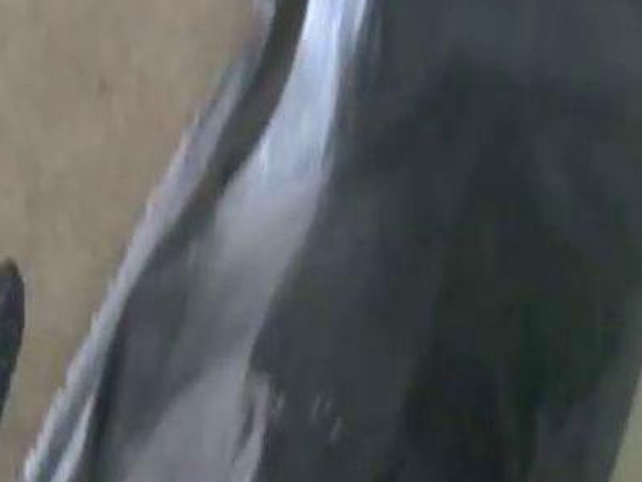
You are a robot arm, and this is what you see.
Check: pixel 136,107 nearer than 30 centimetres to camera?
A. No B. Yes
A.
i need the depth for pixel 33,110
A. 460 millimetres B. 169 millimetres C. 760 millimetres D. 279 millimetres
A.
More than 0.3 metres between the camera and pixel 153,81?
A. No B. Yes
B.
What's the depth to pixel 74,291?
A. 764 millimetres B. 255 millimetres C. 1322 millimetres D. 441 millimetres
D.
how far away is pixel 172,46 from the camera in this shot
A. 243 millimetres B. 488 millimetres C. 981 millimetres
B.
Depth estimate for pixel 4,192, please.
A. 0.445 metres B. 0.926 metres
A.
